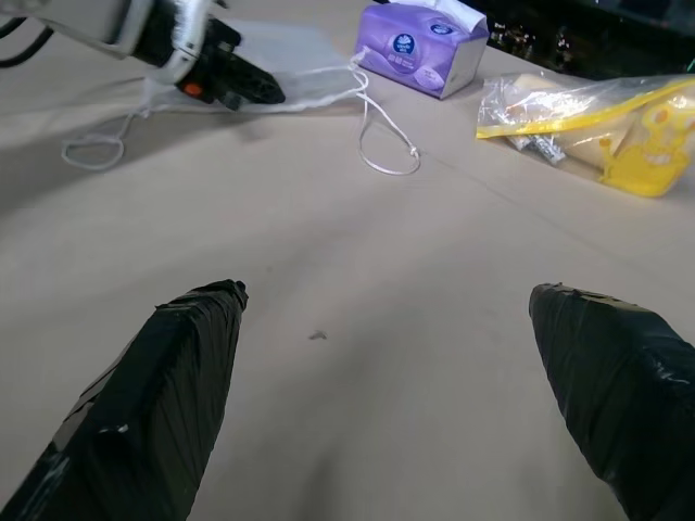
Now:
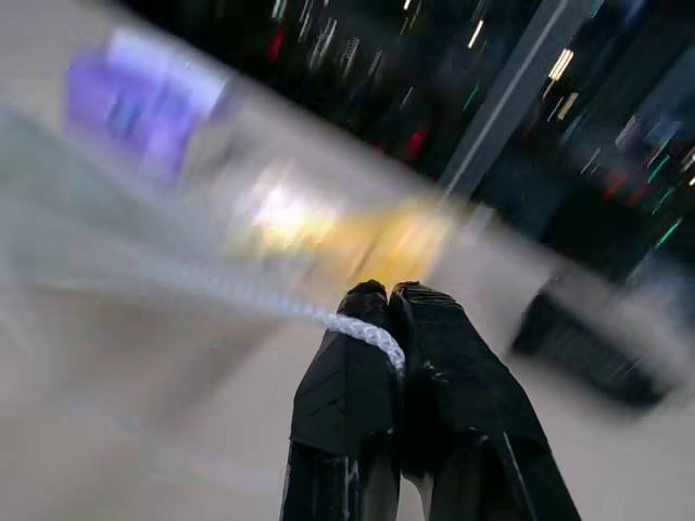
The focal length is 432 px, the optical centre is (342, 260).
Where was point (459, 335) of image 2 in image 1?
on the gripper
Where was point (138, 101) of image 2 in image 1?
[413, 22]
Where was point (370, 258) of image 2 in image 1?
[635, 124]
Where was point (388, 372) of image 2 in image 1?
on the gripper
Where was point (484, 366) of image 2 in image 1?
on the gripper
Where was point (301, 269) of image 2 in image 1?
[560, 143]
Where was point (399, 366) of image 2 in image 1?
on the gripper
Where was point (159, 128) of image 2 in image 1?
[431, 40]
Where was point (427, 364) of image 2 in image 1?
on the gripper
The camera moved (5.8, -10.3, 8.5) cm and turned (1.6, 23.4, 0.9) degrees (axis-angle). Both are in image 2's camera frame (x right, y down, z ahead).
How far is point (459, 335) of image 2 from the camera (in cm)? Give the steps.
In image 1: it moves with the camera, so can't triangulate
Depth by eye ≈ 6.7 cm
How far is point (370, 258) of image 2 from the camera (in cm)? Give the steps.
In image 1: (635, 124)
Lens distortion: small
Corrected for the turn = (635, 124) rotated by (-1.6, -23.4, -0.9) degrees = (421, 155)
Parallax in y = 155 - 258 = -103 px
Pixels from centre = 155 - 260 = -105 px
Depth = (focal length * move down - pixels from centre * move ahead) / parallax = (432 * (-10.3) - (-105) * 8.5) / (-103) = (-4449.6 - (-892.5)) / (-103) = -3557.1 / (-103) = 34.5 cm
